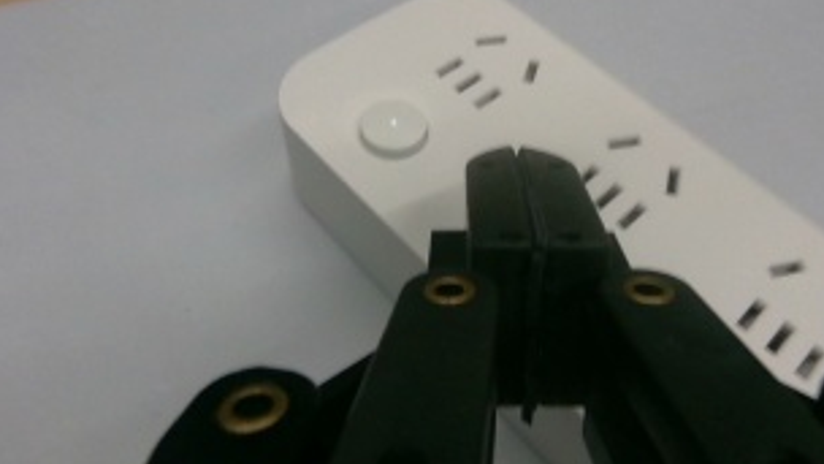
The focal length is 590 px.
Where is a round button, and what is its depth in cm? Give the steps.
Location: (391, 123)
Edges: (361, 128), (426, 128)
Size in the image = 426 - 361 = 65 px
Real size ≈ 1.4 cm
Distance from the camera = focal length · real size / size in the image = 590 · 1.4 / 65 = 12.7 cm
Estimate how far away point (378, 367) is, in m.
0.063
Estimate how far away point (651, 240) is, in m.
0.118
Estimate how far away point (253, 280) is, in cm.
14.2
